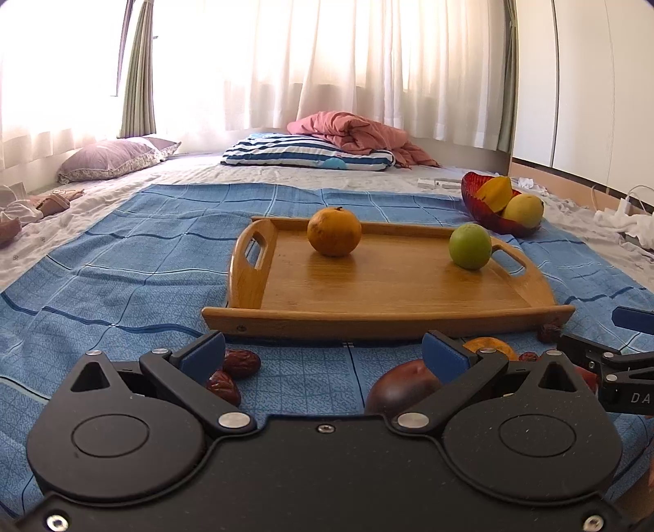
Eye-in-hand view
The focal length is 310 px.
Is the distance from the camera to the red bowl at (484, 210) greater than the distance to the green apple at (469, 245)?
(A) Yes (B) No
(A) Yes
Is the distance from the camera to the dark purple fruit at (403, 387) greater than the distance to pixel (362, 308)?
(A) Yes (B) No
(B) No
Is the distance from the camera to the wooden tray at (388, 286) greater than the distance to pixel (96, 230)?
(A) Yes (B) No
(B) No
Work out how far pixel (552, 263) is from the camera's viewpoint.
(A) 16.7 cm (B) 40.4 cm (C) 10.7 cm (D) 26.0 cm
(B) 40.4 cm
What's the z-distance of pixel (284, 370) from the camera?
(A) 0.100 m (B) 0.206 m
(B) 0.206 m
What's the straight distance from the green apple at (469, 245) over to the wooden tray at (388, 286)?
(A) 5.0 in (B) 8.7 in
(A) 5.0 in
